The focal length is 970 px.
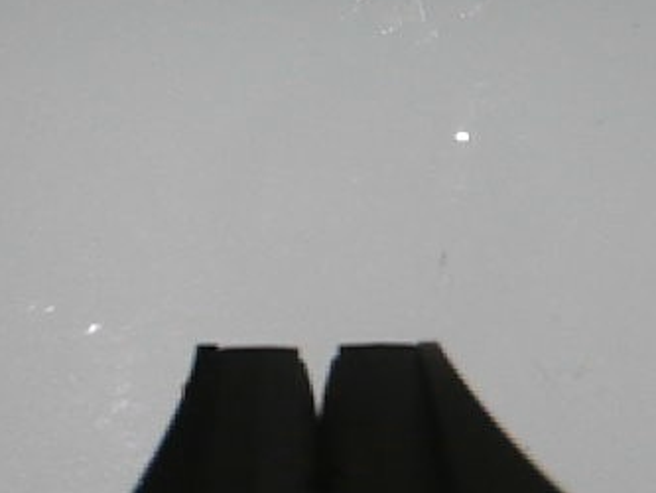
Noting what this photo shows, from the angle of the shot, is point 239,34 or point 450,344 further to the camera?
point 239,34

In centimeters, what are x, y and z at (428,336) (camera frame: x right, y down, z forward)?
(3.3, 2.9, 32.2)

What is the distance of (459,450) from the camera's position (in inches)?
3.57

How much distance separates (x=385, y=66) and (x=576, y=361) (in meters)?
0.189

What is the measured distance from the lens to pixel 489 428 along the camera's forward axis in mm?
95

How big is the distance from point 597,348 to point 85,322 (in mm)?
170

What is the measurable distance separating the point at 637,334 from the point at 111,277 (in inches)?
7.12

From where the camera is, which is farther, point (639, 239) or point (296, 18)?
point (296, 18)

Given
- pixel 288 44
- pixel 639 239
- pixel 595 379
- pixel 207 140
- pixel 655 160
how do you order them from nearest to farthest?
pixel 595 379 → pixel 639 239 → pixel 655 160 → pixel 207 140 → pixel 288 44

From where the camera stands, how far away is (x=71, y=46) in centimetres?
48.2

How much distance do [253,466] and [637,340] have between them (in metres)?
0.248

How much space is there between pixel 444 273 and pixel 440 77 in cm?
12.8

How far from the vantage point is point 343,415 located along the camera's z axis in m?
0.101

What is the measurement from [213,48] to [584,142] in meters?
0.186

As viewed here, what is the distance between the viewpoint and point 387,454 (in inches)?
3.73

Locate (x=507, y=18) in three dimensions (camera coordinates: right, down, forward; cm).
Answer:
(8.9, -11.2, 47.4)

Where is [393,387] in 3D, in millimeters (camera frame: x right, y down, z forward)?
(7, 15, 105)

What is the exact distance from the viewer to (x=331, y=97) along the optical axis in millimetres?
431

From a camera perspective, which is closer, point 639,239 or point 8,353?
point 8,353

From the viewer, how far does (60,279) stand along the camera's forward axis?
352 millimetres

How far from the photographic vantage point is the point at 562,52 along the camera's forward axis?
0.447 metres

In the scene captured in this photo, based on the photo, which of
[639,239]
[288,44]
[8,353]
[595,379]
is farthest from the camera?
[288,44]

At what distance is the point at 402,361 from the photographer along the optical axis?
4.32 inches
